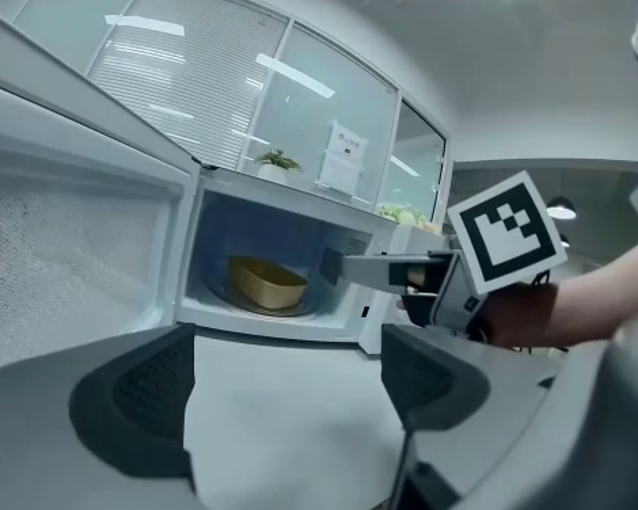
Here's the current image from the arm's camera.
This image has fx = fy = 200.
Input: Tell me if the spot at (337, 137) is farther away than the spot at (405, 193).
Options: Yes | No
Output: No
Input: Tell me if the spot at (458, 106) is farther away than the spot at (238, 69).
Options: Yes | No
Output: Yes
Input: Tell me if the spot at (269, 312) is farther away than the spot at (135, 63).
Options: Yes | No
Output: No
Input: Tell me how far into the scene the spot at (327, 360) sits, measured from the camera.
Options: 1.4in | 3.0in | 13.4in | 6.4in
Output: 13.4in
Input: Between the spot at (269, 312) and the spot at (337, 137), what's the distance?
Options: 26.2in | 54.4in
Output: 54.4in
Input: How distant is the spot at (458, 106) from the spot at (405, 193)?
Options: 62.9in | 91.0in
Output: 62.9in
